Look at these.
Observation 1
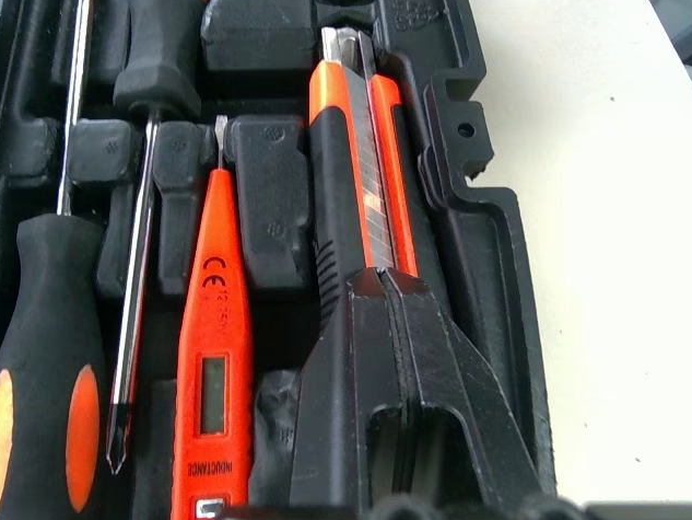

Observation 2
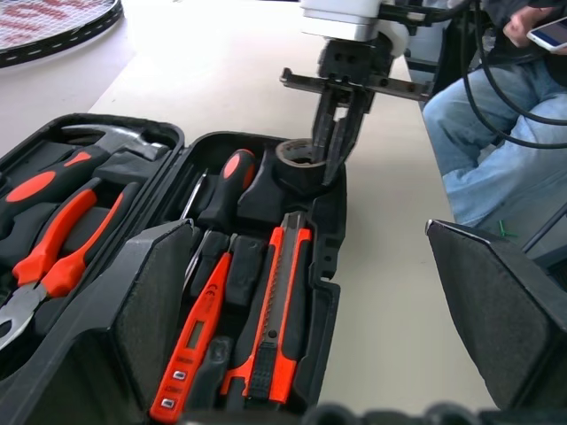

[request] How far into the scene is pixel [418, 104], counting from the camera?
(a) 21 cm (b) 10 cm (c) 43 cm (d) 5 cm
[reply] c
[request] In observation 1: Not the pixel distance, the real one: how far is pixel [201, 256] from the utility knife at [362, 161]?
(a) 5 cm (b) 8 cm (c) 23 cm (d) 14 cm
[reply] a
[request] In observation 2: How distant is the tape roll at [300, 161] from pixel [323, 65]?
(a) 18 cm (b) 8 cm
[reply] b
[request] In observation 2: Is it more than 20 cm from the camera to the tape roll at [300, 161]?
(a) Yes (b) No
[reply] a
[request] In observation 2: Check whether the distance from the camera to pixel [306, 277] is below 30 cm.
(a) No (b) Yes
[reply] b
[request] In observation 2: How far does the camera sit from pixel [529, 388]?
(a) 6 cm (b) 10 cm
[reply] a
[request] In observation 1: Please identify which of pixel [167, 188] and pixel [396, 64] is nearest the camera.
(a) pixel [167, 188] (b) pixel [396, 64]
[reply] a
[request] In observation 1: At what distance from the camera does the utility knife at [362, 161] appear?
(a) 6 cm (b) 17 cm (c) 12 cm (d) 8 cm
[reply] c
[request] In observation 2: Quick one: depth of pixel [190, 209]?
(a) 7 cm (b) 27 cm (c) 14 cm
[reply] b
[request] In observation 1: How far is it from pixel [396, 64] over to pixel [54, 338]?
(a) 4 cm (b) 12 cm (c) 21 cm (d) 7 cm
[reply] b
